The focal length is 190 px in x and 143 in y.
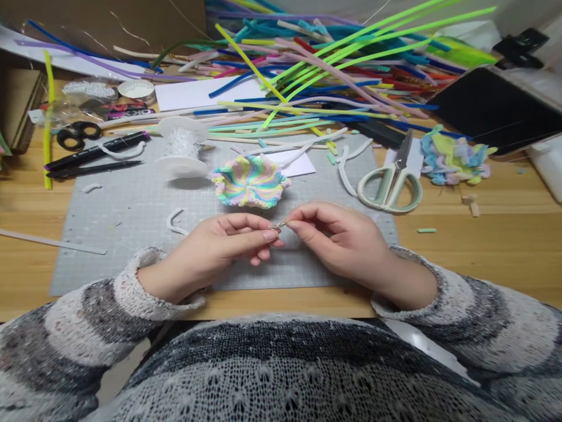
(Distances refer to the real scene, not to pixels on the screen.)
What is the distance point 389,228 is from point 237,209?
21.4 cm

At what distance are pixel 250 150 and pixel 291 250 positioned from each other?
0.664 feet

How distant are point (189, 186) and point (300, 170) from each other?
16.5 cm

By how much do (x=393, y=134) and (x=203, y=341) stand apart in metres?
0.420

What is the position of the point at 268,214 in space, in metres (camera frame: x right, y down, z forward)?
(-0.019, 0.006, 0.262)

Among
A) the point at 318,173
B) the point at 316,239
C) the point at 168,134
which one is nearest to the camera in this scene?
the point at 316,239

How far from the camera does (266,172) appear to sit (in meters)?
0.262

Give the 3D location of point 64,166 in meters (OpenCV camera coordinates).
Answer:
(-0.305, -0.084, 0.212)

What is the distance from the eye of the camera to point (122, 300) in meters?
0.133

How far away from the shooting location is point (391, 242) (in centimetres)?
28.5

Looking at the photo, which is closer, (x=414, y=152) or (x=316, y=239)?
(x=316, y=239)

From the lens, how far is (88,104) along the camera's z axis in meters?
0.241

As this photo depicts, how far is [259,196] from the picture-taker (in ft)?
0.843

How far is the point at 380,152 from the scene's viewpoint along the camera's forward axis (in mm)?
334

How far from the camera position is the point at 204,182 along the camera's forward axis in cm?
25.5

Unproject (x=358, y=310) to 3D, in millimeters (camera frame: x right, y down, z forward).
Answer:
(92, 162, 248)

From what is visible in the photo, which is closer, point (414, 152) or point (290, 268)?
point (290, 268)

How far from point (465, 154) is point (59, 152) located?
0.592 meters

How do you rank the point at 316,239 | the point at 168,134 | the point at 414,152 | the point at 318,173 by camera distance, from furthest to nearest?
the point at 414,152, the point at 318,173, the point at 168,134, the point at 316,239

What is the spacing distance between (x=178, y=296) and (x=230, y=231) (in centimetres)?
9.5

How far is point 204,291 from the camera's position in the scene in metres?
0.208

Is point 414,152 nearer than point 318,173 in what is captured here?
No

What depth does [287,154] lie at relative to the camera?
0.287 m
